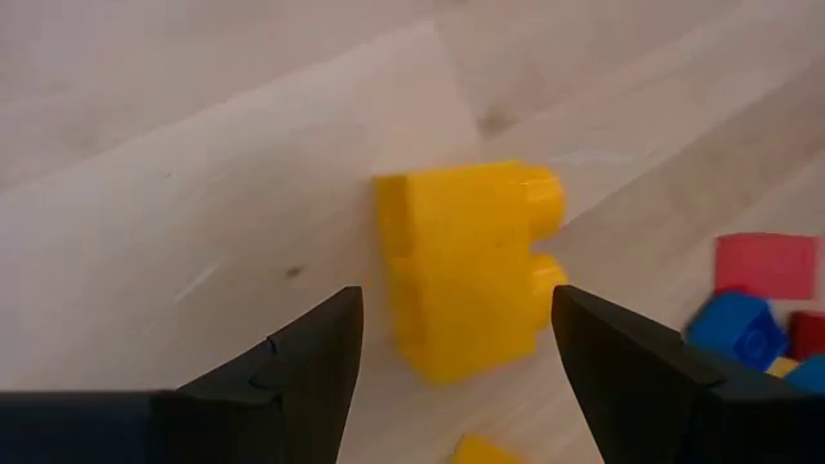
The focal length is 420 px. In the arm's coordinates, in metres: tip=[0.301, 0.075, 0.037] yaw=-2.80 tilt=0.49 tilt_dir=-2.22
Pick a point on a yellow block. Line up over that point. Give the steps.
Yellow block: pixel (783, 365)
Spot straight below the gripper: (438, 301)
Error right in the image ~ 0.191 m
Error up in the image ~ -0.053 m
Image right, in the arm's axes = (cos(yaw), sin(yaw)) = (cos(-2.80), sin(-2.80)) = (-0.942, -0.335)
Image up, in the arm's axes = (-sin(yaw), cos(yaw)) = (0.335, -0.942)
Move = error right * image right + error up * image up = 0.191 * (-0.942, -0.335) + (-0.053) * (0.335, -0.942) = (-0.198, -0.014) m
New position = tip + move = (0.301, 0.075) + (-0.198, -0.014) = (0.103, 0.061) m
Distance to move = sqrt((-0.198)**2 + (-0.014)**2) = 0.198 m
Lined up before the move (within 0.02 m)? 0.198 >= 0.02, so no
